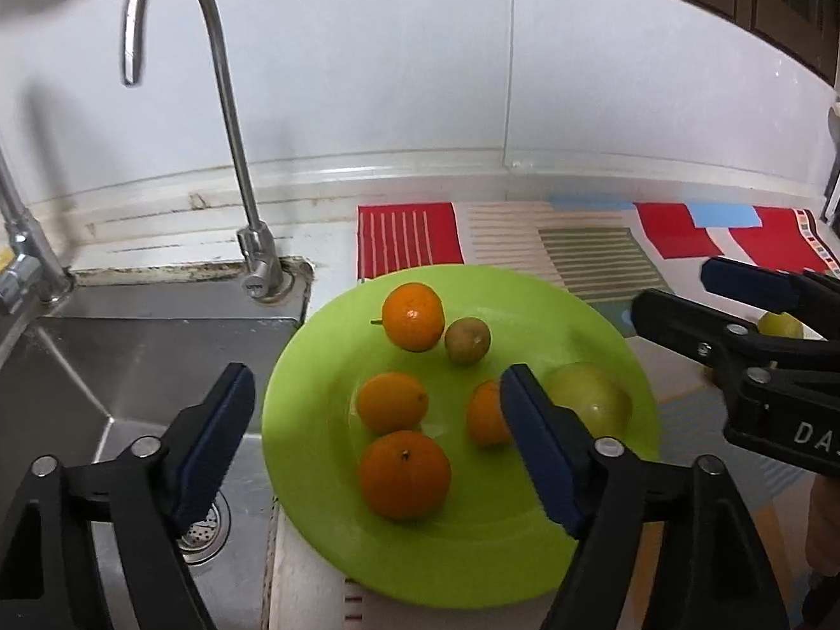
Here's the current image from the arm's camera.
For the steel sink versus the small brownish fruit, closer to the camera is the small brownish fruit.
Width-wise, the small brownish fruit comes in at 1.1 inches.
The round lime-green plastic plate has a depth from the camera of 6.0 inches.
